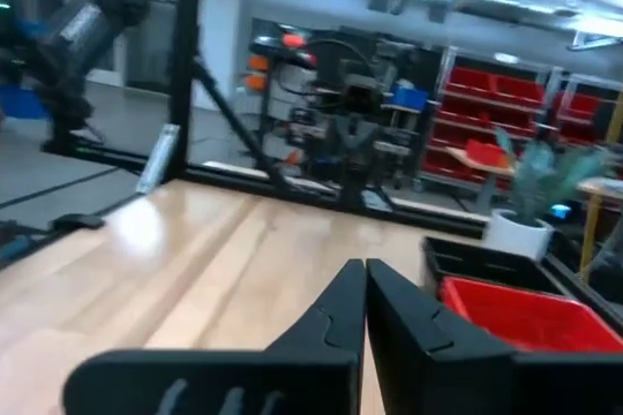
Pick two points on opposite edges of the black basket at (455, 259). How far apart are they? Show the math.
Real span: about 16.2 cm
Edge pixels: (425, 258), (556, 282)
Span in pixels = sqrt((556 - 425)^2 + (282 - 258)^2) = 133 px
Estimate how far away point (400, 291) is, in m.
0.082
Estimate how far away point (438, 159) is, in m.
4.282
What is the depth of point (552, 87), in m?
4.084
